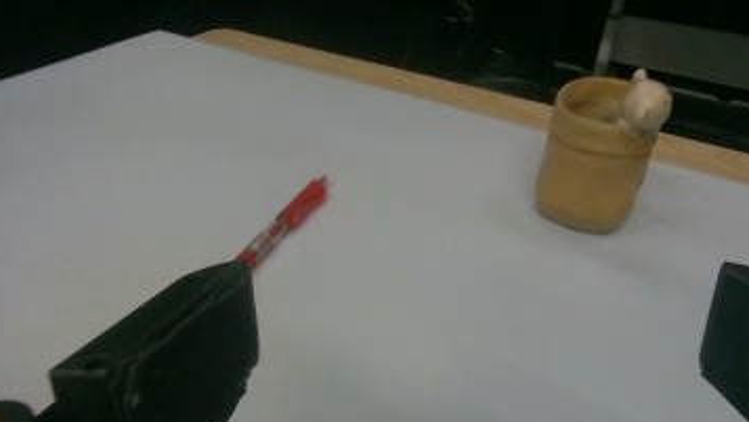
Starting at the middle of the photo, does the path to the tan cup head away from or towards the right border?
Towards.

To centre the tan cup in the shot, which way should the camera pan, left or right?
Right.

